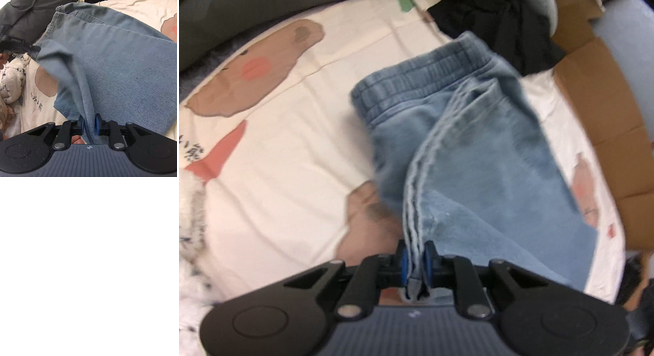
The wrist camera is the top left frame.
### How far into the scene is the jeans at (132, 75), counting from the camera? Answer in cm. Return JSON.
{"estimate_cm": 17.9}

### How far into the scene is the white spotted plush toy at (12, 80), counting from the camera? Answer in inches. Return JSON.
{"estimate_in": 14.2}

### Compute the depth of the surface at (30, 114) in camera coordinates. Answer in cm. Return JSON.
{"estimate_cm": 34.3}

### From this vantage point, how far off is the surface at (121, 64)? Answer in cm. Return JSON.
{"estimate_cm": 19.7}

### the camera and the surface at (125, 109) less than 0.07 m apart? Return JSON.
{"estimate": false}

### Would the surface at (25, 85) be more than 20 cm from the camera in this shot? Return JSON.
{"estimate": true}

